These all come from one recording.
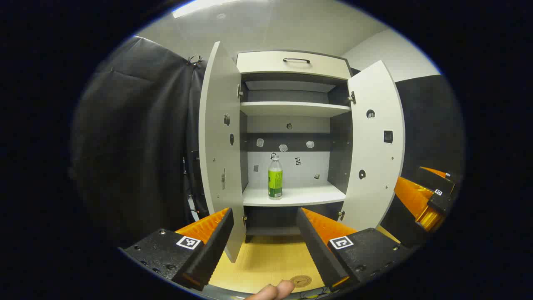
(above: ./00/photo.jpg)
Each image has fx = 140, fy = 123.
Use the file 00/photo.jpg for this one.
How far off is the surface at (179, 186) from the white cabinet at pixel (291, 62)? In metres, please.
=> 0.952 metres.
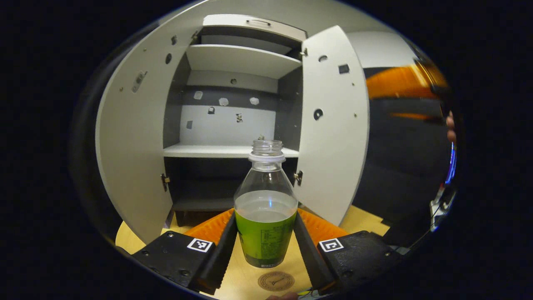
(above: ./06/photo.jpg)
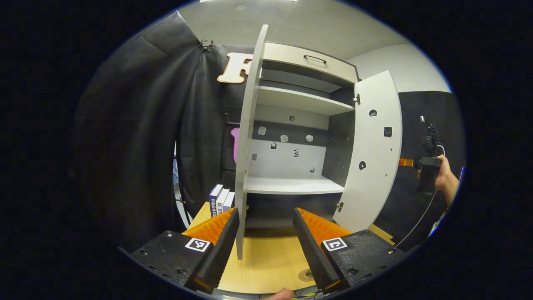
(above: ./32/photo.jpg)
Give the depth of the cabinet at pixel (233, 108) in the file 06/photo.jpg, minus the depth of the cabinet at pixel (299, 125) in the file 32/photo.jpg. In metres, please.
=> -0.150 metres.
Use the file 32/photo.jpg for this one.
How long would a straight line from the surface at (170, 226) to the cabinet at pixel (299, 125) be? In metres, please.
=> 1.085 metres.
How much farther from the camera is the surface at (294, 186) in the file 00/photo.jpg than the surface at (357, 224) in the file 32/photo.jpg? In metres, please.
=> 0.325 metres.
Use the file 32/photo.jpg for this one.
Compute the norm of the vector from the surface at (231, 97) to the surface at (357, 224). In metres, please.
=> 0.986 metres.
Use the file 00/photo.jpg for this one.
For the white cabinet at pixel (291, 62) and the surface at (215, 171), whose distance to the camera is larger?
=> The white cabinet at pixel (291, 62).
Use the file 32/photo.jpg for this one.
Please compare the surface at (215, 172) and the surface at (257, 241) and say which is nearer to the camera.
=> The surface at (257, 241).
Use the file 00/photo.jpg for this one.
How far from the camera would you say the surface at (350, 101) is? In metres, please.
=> 0.440 metres.
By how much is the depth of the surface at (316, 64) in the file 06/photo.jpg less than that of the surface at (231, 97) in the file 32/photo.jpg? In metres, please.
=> 0.383 metres.
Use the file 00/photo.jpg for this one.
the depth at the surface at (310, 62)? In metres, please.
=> 0.407 metres.
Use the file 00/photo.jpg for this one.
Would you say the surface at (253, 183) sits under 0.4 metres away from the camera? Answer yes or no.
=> No.
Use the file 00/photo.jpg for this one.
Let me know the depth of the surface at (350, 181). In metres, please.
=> 0.458 metres.
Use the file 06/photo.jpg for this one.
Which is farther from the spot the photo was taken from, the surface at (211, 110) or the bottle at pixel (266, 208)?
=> The surface at (211, 110).
